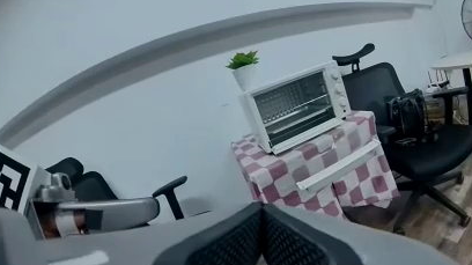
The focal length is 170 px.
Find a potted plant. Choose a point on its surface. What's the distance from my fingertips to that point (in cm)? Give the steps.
Where the fingertips would meet: at (252, 203), depth ≈ 10.7 cm
Potted plant: at (243, 61), depth ≈ 68.5 cm
Ahead = object depth − fingertip depth = 68.5 − 10.7 = 57.8 cm
Right of the fingertips ≈ -7.1 cm
Down from the fingertips ≈ -29.5 cm
Total distance = √(ahead² + right² + down²) = √(57.8² + (-7.1)² + (-29.5)²) = 65.3 cm
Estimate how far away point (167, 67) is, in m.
1.021
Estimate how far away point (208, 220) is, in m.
0.081
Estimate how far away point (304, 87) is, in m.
0.882
